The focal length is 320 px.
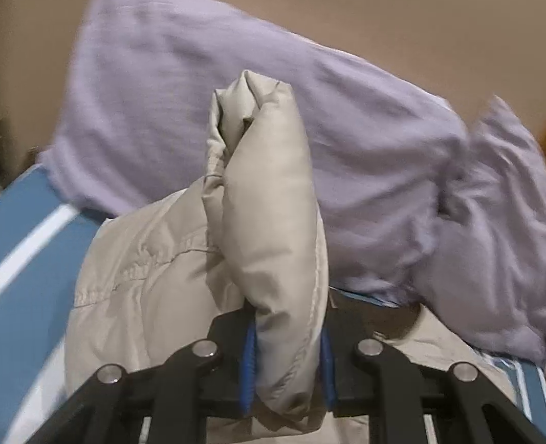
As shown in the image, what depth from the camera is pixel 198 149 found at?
361 mm

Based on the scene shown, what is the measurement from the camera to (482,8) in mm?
319

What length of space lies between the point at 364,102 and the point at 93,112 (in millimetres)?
352

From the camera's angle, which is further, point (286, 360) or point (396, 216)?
point (396, 216)

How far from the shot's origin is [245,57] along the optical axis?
1.077ft

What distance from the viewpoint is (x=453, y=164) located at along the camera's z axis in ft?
1.375

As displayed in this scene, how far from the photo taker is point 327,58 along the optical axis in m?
0.343

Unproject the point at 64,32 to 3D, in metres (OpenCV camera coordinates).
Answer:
(-0.441, -0.386, 0.456)

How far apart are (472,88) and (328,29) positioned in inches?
9.68

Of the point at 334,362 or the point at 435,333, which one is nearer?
the point at 334,362

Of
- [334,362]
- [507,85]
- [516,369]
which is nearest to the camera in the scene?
[334,362]

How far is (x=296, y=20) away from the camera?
392 mm

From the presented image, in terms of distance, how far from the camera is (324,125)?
0.353 metres

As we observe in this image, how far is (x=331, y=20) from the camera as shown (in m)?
0.384

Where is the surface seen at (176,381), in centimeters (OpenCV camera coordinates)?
(-2.2, 3.7, 6.3)

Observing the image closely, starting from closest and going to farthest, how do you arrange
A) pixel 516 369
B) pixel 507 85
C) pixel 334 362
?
pixel 334 362 → pixel 507 85 → pixel 516 369

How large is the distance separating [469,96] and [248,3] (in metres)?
0.373

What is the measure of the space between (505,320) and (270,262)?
0.574 meters

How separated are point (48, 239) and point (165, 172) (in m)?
0.186

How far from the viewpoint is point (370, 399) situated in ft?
0.203

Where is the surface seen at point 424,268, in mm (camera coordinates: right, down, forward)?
(246, 77, 467)

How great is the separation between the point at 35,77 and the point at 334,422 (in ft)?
2.803

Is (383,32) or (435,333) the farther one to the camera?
(435,333)
